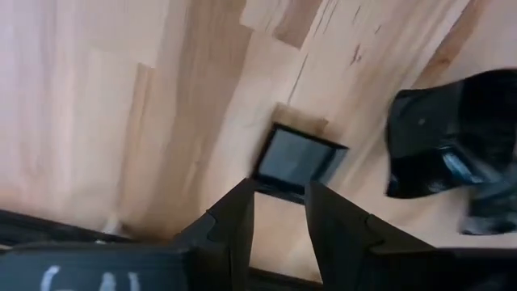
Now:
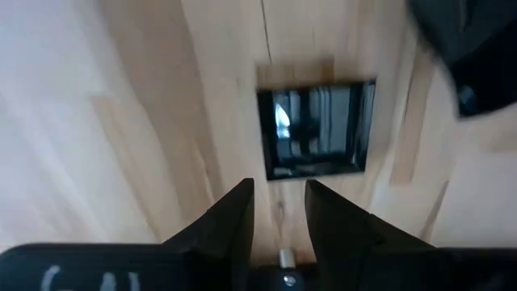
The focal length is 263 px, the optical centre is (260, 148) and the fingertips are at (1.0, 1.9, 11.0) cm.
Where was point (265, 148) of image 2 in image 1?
[253, 162]
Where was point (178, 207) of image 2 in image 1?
[155, 179]
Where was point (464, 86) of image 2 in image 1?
[393, 175]
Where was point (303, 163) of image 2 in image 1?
[271, 183]
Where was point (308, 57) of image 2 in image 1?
[311, 116]
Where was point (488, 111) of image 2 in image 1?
[401, 198]
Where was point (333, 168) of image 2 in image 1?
[291, 195]
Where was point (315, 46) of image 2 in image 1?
[319, 111]
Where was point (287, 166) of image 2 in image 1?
[261, 180]
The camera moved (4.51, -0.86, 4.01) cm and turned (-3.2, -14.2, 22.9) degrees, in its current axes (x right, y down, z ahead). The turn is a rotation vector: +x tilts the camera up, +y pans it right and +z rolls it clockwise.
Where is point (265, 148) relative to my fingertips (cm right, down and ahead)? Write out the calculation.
Match in image 1: (253, 162)
Lens distortion: small
With the camera's turn undone = (253, 162) rotated by (3.2, 14.2, -22.9) degrees = (321, 136)
Shift in x = 321 − 265 = 56 px
Pixels from centre = 321 − 260 = 61 px
Depth = (focal length × move right − pixels from centre × move ahead) ÷ shift = (263 × 4.51 − 61 × 4.01) ÷ 56 = (1186.13 − 244.61) ÷ 56 = 941.52 ÷ 56 = 16.8 cm
Right of the camera = (x − centre x) × depth ÷ focal length = (265 − 260) × 16.8 ÷ 263 = 0.3 cm
Down from the camera = (y − centre y) × depth ÷ focal length = (148 − 148) × 16.8 ÷ 263 = 0.0 cm
From the fingertips = (right, down, depth) − fingertips = (0.3, 0.0, 16.8) − (1.0, 1.9, 11.0) = (-0.7, -1.9, 5.8) cm
Is that point where the fingertips would close? no
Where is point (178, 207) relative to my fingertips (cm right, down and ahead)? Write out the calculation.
Match in image 1: (155, 179)
Lens distortion: small
With the camera's turn undone = (155, 179) rotated by (3.2, 14.2, -22.9) degrees = (240, 187)
Shift in x = 240 − 178 = 62 px
Pixels from centre = 240 − 260 = -20 px
Depth = (focal length × move right − pixels from centre × move ahead) ÷ shift = (263 × 4.51 − (-20) × 4.01) ÷ 62 = (1186.13 − (-80.2)) ÷ 62 = 1266.33 ÷ 62 = 20.4 cm
Right of the camera = (x − centre x) × depth ÷ focal length = (178 − 260) × 20.4 ÷ 263 = -6.4 cm
Down from the camera = (y − centre y) × depth ÷ focal length = (207 − 148) × 20.4 ÷ 263 = 4.6 cm
From the fingertips = (right, down, depth) − fingertips = (-6.4, 4.6, 20.4) − (1.0, 1.9, 11.0) = (-7.4, 2.7, 9.4) cm
Is that point where the fingertips would close? no
